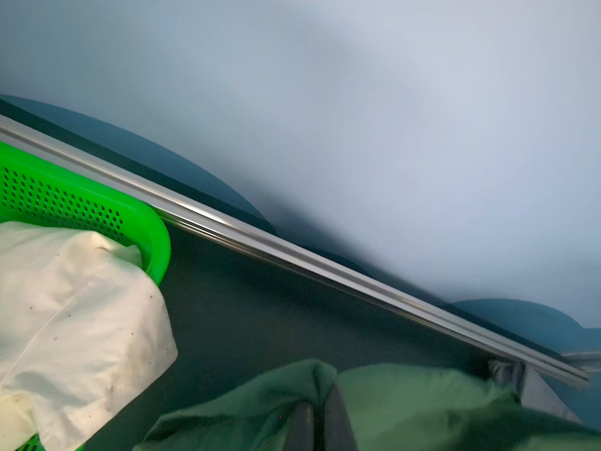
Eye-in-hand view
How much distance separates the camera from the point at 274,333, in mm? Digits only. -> 405
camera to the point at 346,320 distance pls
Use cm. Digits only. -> 46.4
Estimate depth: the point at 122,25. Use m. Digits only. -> 0.229
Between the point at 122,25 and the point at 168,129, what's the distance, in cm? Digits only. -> 9.4
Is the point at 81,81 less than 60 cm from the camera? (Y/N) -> Y
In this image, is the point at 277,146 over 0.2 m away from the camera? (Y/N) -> Y
